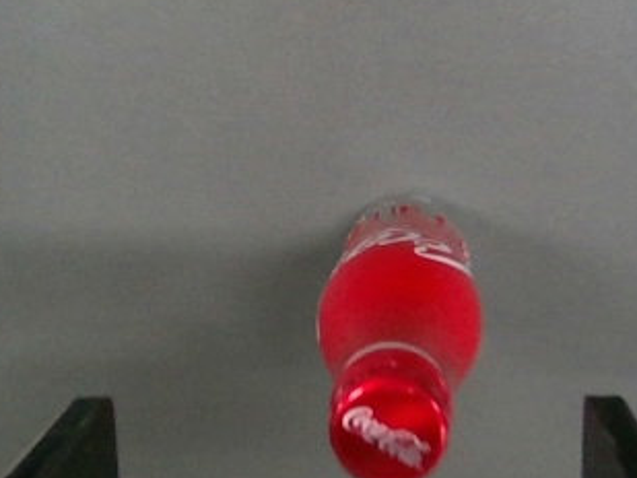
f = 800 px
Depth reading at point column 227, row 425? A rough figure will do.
about 37 centimetres
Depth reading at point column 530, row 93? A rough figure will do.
about 33 centimetres
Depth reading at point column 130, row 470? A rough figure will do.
about 38 centimetres
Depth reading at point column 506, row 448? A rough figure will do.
about 36 centimetres
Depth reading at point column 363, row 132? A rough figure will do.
about 34 centimetres
